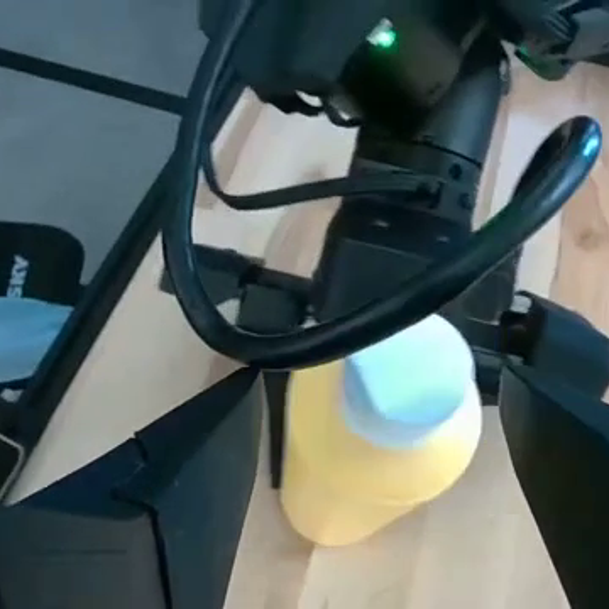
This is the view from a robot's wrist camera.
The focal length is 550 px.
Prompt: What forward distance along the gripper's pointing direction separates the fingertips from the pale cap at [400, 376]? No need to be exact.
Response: Close to 1 cm.

